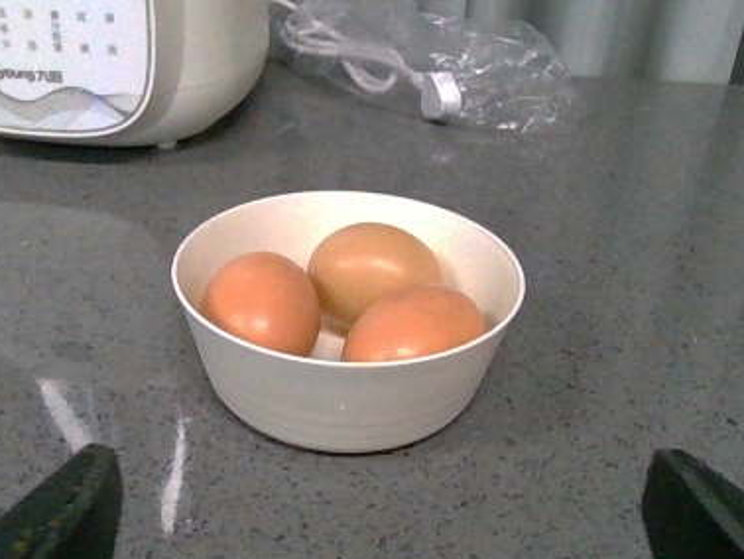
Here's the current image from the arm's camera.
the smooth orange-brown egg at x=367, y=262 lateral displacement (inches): 0.5 right
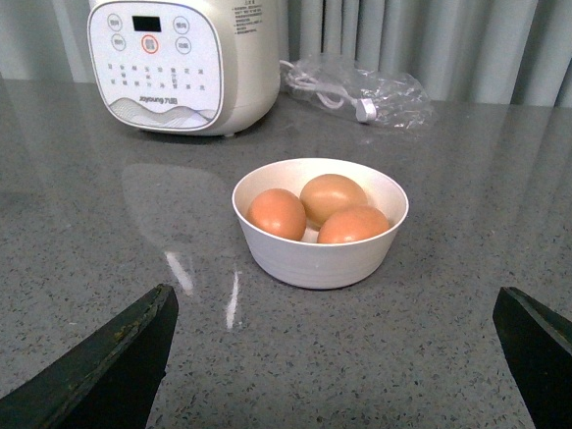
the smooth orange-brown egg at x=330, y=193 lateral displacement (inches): 0.6 right
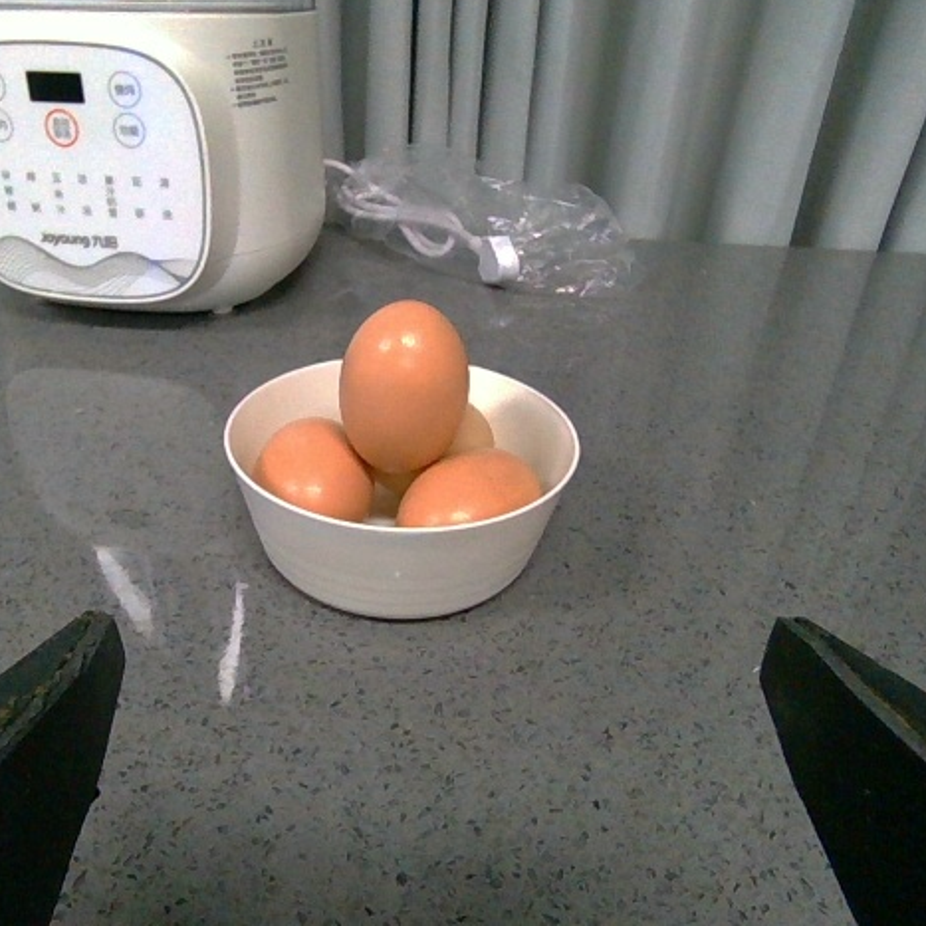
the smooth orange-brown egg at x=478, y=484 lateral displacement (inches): 1.1 right
